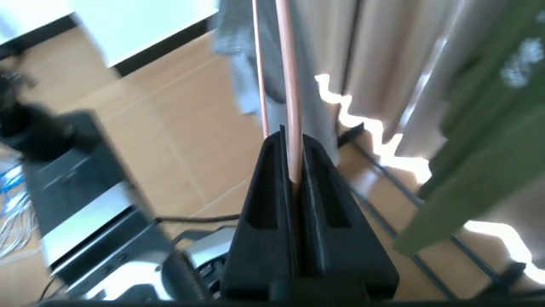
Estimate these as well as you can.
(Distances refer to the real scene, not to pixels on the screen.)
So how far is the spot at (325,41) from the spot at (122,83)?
126.8 centimetres.
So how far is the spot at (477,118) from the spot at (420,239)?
35.4 centimetres.
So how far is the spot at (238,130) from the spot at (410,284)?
93.5 centimetres.
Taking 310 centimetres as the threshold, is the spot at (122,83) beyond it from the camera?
Nope.
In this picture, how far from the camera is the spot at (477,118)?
38.8 centimetres.
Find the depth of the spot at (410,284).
92.7 centimetres.
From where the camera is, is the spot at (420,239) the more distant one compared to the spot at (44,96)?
Nope.
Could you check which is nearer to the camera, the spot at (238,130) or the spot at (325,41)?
The spot at (325,41).
